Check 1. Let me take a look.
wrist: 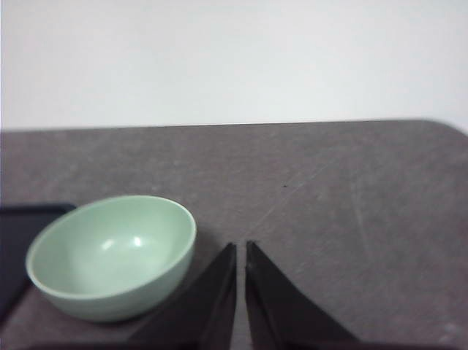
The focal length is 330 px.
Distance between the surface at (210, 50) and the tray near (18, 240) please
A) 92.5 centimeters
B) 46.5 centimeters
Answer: B
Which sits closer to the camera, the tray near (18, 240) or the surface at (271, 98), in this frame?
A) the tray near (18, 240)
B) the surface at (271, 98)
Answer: A
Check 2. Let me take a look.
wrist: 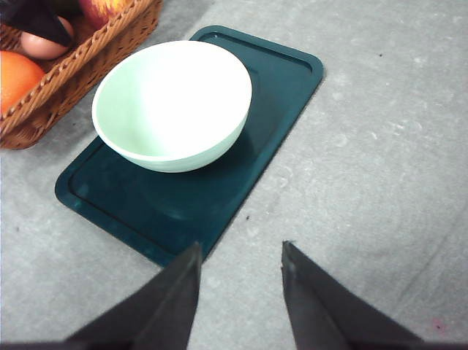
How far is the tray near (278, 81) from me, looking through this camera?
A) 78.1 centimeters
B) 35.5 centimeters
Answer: B
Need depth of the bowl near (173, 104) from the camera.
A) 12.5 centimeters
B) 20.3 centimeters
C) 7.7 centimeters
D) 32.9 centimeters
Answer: D
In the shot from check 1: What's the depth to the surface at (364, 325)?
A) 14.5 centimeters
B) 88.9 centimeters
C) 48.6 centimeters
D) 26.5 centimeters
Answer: D
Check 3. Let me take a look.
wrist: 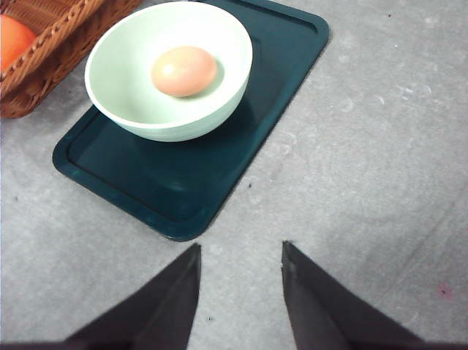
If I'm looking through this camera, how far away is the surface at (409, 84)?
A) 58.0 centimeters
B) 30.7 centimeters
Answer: B
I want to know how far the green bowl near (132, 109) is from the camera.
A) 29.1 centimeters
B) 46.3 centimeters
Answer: A
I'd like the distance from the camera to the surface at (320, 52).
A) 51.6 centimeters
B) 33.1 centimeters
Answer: B
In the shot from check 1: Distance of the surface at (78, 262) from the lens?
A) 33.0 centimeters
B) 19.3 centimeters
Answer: A
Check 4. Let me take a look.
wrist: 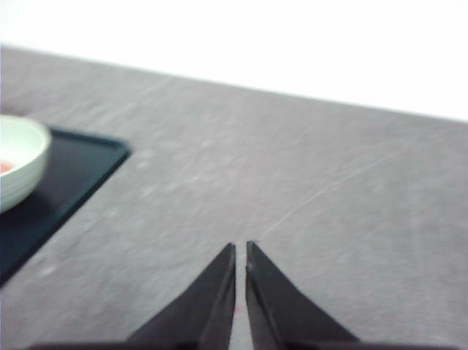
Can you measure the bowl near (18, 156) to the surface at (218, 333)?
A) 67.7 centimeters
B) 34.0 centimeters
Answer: B
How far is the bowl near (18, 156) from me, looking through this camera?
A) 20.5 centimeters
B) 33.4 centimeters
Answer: B
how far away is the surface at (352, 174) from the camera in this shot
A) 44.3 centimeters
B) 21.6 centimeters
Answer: A
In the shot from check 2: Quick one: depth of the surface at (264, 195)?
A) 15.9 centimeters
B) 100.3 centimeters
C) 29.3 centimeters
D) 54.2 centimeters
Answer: C
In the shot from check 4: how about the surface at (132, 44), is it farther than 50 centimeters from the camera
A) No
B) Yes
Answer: B
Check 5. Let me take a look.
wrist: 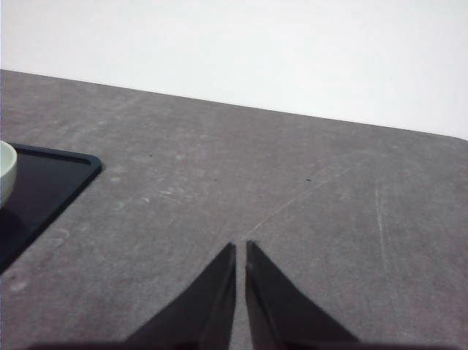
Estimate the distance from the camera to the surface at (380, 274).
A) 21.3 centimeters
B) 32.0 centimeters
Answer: B
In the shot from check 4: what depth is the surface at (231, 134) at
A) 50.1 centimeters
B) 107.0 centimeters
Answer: A
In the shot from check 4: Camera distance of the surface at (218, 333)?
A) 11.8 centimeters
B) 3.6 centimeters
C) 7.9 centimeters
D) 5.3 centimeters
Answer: C
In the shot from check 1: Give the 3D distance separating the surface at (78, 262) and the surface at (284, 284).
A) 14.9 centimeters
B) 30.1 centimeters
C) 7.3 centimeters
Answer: B
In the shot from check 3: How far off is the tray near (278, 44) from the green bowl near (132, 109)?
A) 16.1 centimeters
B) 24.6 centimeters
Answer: A
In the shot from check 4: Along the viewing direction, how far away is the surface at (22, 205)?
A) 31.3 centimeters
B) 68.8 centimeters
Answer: A
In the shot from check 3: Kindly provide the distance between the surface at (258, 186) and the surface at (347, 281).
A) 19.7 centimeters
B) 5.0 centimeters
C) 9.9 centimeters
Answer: C
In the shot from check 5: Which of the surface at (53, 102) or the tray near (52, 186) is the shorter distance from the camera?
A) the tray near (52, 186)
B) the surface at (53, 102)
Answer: A
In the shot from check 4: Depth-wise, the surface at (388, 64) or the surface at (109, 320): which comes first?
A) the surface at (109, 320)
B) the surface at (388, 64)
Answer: A
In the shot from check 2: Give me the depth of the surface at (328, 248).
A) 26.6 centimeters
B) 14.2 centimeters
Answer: A
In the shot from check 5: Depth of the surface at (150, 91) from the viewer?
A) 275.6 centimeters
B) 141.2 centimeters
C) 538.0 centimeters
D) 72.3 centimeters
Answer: D
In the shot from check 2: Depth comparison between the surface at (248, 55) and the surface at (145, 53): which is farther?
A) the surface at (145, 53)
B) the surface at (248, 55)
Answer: B
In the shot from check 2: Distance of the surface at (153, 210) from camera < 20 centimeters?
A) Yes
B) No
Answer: B
